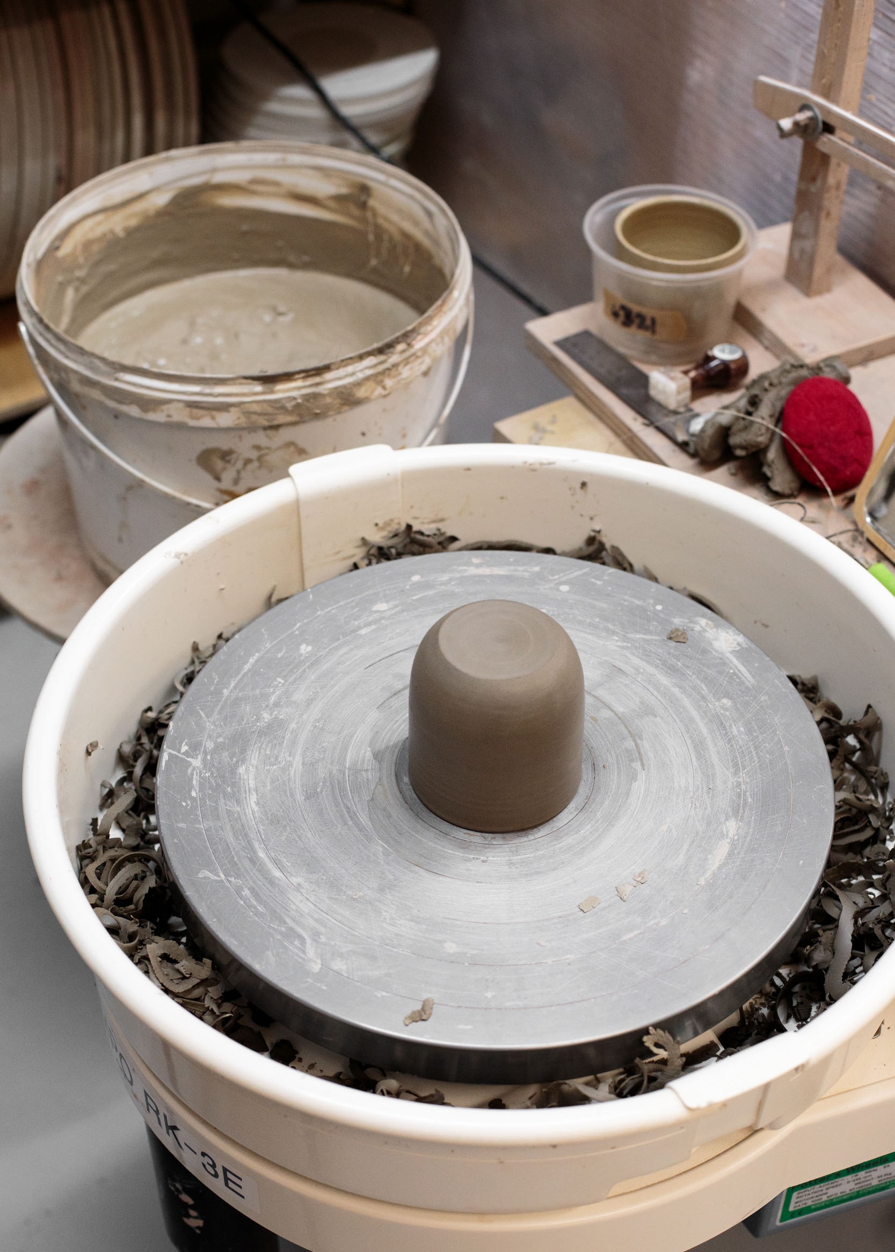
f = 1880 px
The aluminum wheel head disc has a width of 30 centimeters.
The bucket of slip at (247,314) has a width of 30 centimeters.
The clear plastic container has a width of 12 centimeters.
